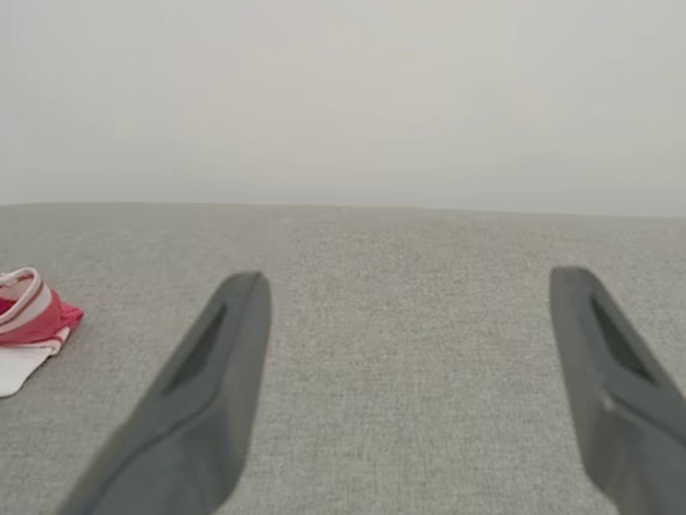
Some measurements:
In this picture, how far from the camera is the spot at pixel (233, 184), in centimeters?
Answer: 66.2
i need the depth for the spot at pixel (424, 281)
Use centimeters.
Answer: 39.7
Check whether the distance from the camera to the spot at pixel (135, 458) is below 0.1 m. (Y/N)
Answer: Y
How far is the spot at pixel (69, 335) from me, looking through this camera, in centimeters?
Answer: 37.1
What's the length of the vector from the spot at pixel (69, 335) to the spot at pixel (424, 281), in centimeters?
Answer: 18.3
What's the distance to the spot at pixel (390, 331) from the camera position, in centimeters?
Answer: 35.7
